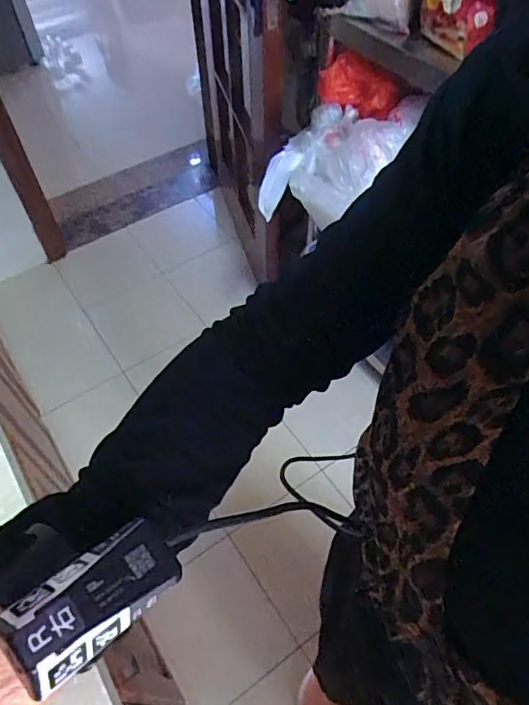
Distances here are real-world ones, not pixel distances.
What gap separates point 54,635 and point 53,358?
1.997 metres

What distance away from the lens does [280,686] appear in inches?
45.09

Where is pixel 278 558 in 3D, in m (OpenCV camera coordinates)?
(0.033, 0.480, 1.206)

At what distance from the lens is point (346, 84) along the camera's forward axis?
1.011 meters

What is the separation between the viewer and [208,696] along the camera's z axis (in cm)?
110.6

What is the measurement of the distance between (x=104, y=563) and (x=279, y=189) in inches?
38.59

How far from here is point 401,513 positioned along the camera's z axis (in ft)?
0.809

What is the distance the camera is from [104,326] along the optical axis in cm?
189.9

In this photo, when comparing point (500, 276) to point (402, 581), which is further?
point (402, 581)

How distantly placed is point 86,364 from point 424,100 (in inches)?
62.26

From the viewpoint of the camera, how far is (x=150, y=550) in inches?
8.74

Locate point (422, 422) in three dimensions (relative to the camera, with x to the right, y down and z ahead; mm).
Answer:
(72, 32, 235)

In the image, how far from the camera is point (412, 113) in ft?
3.269

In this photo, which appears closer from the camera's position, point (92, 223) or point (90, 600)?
point (90, 600)

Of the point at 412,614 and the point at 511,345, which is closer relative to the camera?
the point at 511,345

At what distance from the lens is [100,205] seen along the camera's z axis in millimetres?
2062

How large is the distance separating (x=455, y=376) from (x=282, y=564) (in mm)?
1099

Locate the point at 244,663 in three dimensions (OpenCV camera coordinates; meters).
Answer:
(-0.044, 0.690, 1.145)

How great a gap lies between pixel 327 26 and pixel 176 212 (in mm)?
1186

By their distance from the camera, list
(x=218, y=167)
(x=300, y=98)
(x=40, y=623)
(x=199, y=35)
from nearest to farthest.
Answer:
(x=40, y=623) → (x=300, y=98) → (x=199, y=35) → (x=218, y=167)

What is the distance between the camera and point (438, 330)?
0.741 ft

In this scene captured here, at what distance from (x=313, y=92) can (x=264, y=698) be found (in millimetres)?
1474

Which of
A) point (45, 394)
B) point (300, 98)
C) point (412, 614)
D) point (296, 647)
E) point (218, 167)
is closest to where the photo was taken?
point (412, 614)
